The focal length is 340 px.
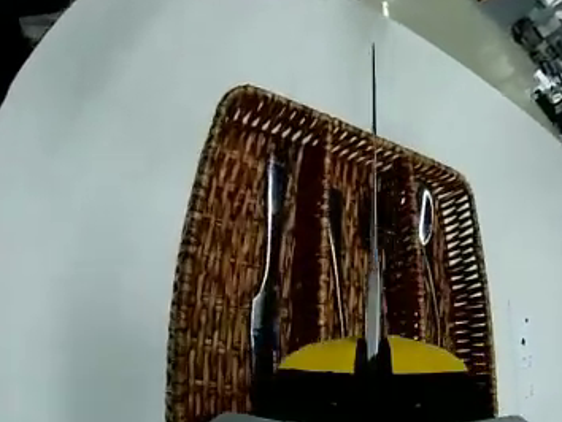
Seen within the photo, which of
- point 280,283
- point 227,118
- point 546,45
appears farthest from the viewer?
point 546,45

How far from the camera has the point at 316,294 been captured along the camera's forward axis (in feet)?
0.674

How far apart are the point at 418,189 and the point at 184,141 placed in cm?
21.0

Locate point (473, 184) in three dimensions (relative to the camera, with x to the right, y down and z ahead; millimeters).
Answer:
(253, -33, 390)

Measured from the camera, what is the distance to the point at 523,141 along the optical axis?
0.527 m

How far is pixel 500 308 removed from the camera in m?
0.325

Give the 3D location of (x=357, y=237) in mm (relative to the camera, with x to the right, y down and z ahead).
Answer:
(65, 23, 280)

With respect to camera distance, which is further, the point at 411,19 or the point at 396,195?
the point at 411,19

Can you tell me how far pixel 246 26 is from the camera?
33.0 centimetres

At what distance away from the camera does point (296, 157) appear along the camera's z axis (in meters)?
0.285

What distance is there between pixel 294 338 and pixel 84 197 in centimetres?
17.5

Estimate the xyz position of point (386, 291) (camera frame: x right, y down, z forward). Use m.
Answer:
(0.087, 0.069, 0.268)

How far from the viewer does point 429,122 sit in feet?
1.309

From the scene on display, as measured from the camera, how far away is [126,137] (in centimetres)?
23.7

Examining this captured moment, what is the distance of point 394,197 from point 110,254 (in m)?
0.236

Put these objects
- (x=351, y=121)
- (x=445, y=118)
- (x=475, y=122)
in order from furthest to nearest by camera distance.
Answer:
1. (x=475, y=122)
2. (x=445, y=118)
3. (x=351, y=121)

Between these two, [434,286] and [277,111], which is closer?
[277,111]

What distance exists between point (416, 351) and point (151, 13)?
359 mm

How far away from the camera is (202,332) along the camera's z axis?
8.13 inches

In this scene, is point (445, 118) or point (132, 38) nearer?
point (132, 38)

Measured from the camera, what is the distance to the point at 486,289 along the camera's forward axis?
256 millimetres

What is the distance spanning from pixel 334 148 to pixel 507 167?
35.7 cm

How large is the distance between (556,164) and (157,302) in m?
0.825
